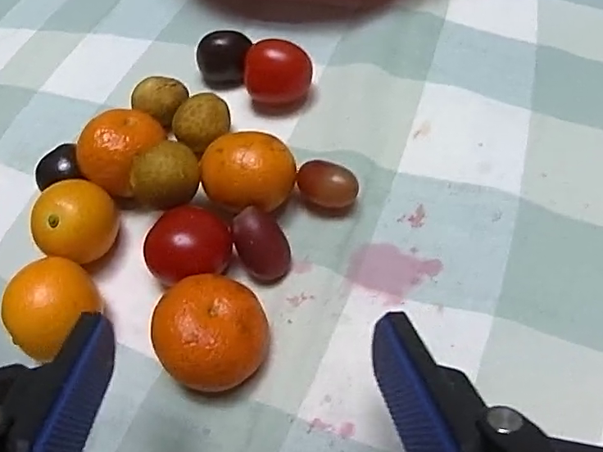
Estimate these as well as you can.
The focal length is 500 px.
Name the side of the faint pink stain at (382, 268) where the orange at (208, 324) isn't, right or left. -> right
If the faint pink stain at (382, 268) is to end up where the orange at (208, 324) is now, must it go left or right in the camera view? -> left
